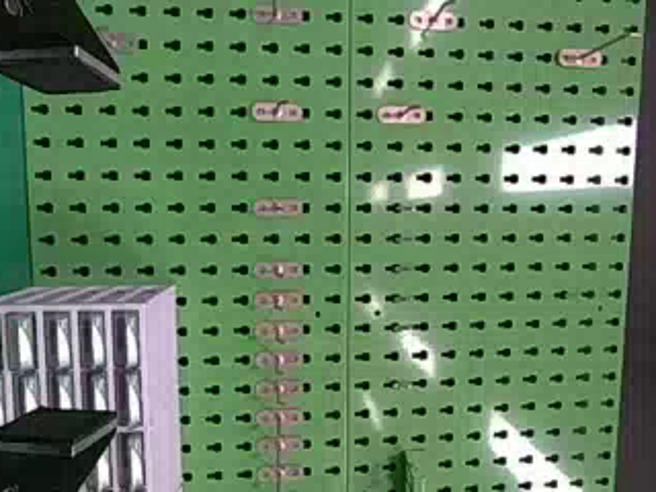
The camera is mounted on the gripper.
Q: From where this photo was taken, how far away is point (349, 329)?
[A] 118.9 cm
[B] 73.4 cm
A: B
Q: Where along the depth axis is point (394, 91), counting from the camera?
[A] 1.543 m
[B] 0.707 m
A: B
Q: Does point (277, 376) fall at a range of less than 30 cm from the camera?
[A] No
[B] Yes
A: A
